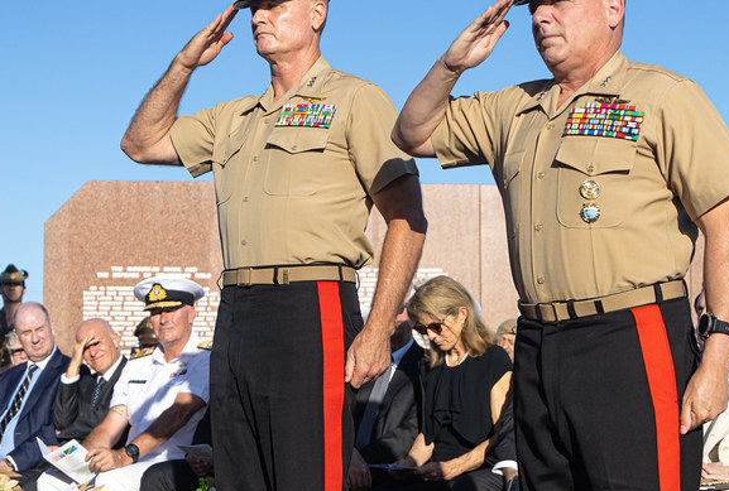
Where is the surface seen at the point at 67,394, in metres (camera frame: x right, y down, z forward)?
(-1.64, 0.83, 6.72)

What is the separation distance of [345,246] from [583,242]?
34.2 inches

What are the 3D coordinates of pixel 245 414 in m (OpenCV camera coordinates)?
(-0.34, 0.48, 3.44)

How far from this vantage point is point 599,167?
2824 mm

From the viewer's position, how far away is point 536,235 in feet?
9.54

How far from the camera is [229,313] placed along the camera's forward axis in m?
3.50

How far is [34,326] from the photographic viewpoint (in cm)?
714

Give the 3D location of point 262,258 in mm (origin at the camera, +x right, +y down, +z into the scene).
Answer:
(-292, 37, 3463)

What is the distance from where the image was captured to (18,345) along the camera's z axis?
9926 millimetres

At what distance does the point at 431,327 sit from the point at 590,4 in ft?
9.23

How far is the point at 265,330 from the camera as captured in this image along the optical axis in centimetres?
340

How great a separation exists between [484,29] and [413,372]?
3109mm

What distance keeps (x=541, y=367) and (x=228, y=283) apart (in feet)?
3.60

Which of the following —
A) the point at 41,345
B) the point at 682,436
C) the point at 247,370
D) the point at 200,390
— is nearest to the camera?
the point at 682,436

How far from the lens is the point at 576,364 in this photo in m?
2.80

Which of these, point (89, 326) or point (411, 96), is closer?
point (411, 96)

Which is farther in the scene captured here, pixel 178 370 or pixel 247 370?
pixel 178 370

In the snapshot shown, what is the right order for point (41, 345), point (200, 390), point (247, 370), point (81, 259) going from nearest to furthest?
point (247, 370)
point (200, 390)
point (41, 345)
point (81, 259)

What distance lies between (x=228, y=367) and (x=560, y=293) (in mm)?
1082

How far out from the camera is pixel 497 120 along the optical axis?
124 inches

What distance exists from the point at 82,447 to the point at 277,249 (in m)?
2.89

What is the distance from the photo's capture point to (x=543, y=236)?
2.89 meters

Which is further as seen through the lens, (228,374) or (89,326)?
(89,326)
